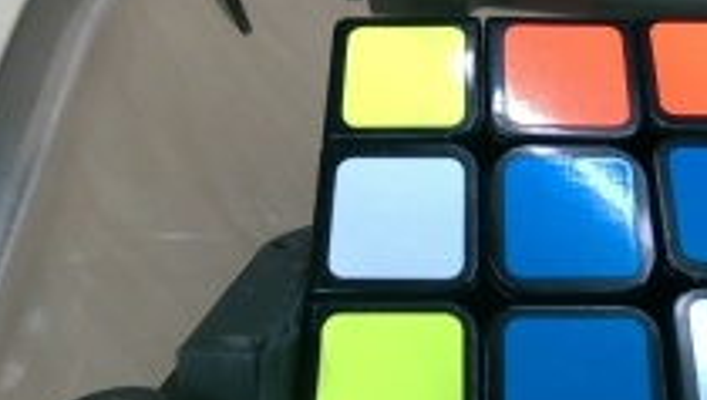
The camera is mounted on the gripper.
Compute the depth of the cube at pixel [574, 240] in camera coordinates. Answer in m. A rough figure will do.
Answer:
Roughly 0.08 metres.
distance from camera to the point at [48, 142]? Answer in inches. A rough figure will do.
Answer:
4 inches or so.
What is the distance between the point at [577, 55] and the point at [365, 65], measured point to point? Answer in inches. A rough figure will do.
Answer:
Close to 1 inch.
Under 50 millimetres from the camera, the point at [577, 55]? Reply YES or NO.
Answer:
NO
